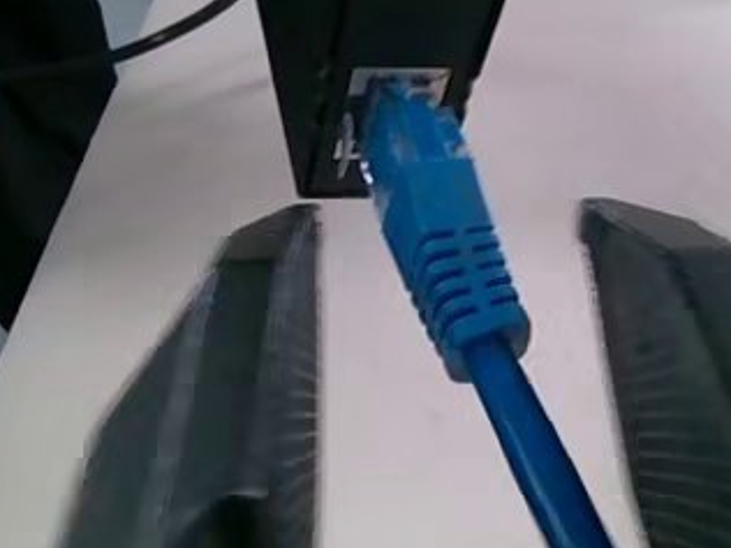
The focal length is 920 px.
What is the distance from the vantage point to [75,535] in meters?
0.063

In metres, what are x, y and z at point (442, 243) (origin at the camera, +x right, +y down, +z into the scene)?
(0.009, -0.003, 0.101)

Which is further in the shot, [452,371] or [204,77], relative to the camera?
[204,77]

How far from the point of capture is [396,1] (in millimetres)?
102

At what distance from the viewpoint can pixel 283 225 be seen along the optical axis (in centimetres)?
9.2

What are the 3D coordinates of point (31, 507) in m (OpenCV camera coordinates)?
(-0.078, 0.054, 0.218)

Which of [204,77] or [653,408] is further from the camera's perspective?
[204,77]

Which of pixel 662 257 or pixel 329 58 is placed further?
pixel 329 58

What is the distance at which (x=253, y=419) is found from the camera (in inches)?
2.59

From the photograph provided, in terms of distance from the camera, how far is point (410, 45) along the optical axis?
0.352 feet

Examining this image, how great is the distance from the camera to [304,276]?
0.276 ft

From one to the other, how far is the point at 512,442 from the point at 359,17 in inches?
1.97

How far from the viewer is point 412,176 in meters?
0.104

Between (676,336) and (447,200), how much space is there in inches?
1.42

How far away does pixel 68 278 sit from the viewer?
0.873ft

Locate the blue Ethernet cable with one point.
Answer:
(449, 255)

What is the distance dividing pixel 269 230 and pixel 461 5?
0.119 feet

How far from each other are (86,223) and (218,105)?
5.7 cm
